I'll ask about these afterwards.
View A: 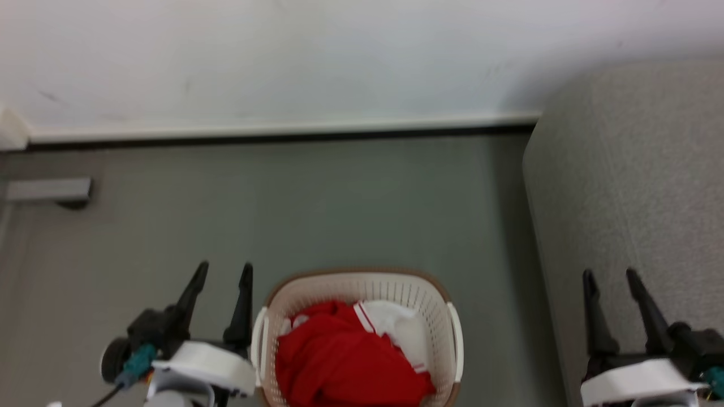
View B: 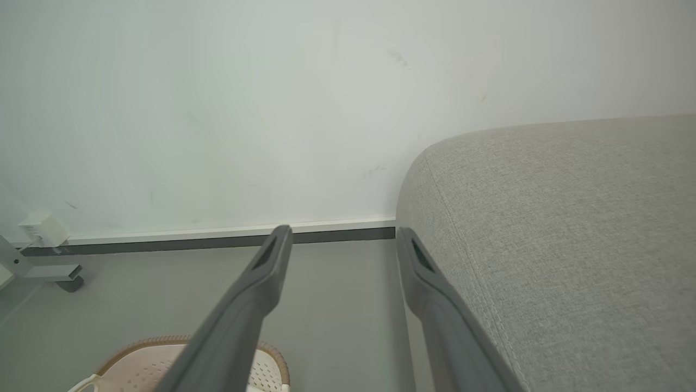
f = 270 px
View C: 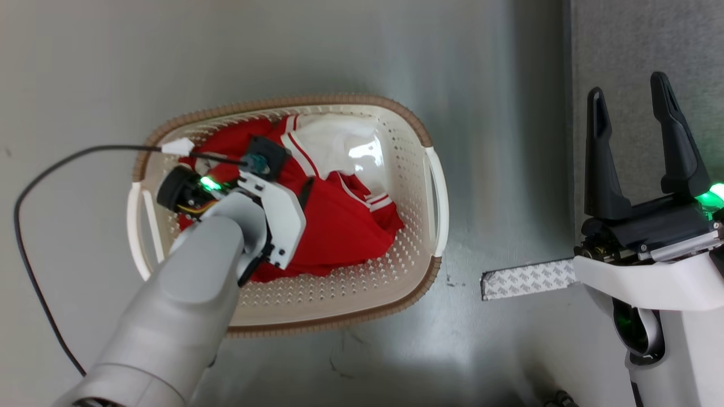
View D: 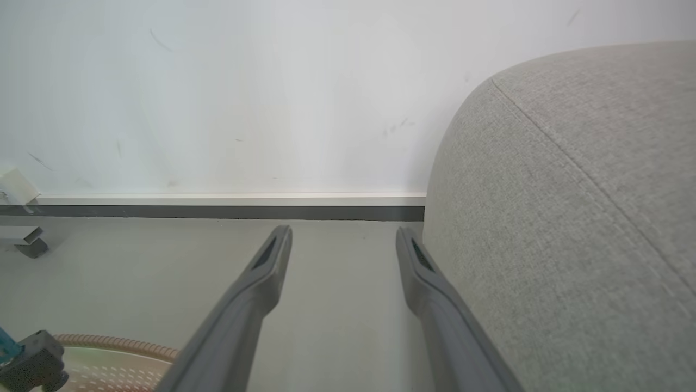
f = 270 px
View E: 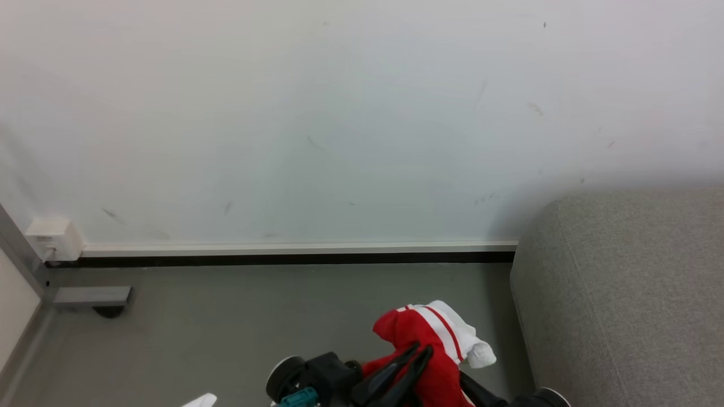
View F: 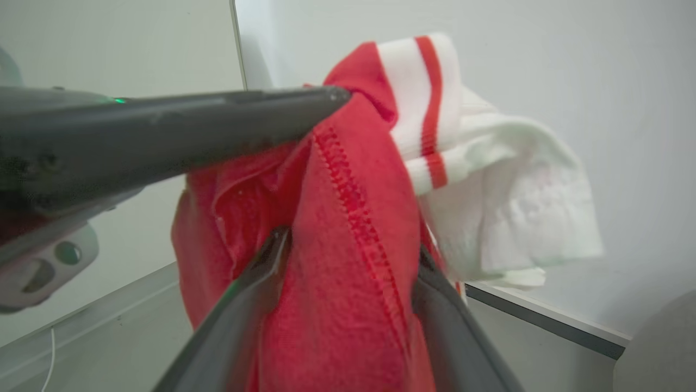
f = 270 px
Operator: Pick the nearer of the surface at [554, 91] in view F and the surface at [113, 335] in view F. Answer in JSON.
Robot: {"estimate": "surface at [554, 91] in view F"}
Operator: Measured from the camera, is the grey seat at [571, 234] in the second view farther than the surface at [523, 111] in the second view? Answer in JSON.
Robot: {"estimate": false}
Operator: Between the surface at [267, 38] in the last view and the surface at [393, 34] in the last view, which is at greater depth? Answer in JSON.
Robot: {"estimate": "surface at [267, 38] in the last view"}
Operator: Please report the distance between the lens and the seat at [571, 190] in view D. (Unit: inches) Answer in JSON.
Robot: {"estimate_in": 4.7}
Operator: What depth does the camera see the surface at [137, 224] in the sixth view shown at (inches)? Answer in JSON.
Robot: {"estimate_in": 29.1}
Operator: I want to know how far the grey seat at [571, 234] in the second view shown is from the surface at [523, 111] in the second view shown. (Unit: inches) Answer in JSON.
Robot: {"estimate_in": 16.2}
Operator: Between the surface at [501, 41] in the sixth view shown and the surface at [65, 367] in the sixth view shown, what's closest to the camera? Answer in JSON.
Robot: {"estimate": "surface at [501, 41] in the sixth view shown"}
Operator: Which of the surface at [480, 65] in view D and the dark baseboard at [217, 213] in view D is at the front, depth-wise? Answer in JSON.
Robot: {"estimate": "surface at [480, 65] in view D"}
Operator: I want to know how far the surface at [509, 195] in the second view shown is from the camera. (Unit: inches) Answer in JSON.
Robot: {"estimate_in": 10.1}
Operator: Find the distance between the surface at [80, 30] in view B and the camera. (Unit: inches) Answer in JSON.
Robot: {"estimate_in": 17.6}
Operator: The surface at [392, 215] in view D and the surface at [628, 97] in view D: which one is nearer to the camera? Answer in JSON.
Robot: {"estimate": "surface at [628, 97] in view D"}
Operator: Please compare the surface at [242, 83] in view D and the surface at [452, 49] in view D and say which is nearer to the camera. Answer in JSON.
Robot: {"estimate": "surface at [452, 49] in view D"}
